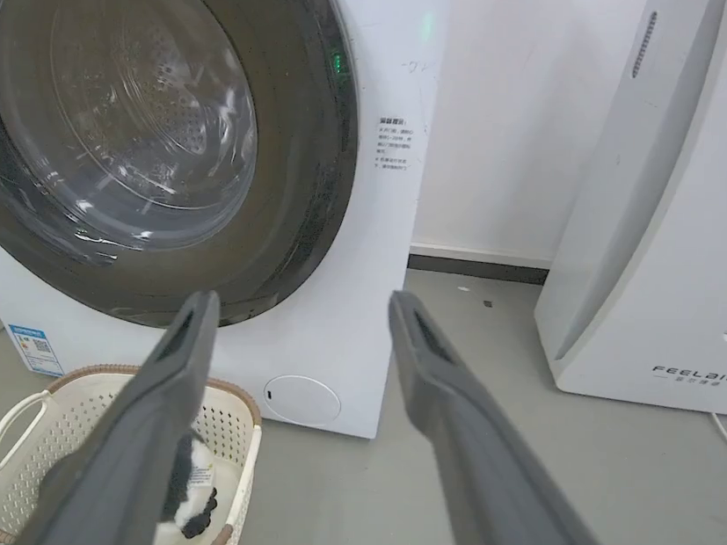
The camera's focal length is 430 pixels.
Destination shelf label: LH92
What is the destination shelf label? LH92
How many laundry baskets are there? One
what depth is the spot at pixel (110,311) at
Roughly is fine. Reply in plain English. It's roughly 0.50 m from the lens.
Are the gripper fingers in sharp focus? No, they are blurry
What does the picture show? Two grey gripper fingers in front of a white front-loading washing machine, with a cream basket holding black and white items at lower left and a white appliance at right.
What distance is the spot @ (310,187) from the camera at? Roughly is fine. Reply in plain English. Roughly 0.39 m.
